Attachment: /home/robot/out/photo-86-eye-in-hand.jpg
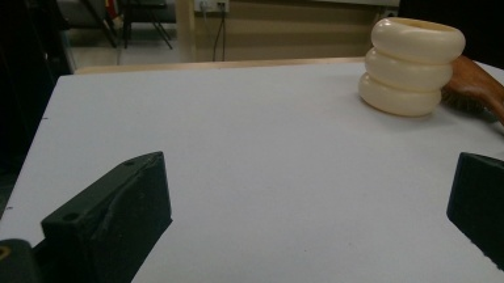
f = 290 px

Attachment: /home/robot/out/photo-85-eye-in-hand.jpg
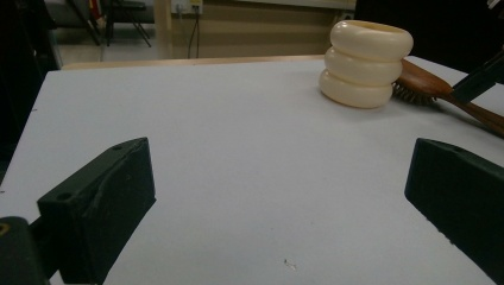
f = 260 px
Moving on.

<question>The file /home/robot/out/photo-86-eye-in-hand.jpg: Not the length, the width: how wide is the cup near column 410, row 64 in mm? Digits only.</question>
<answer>101</answer>
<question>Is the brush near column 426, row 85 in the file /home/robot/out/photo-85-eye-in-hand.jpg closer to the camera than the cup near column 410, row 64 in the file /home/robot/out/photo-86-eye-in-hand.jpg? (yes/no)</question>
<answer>no</answer>
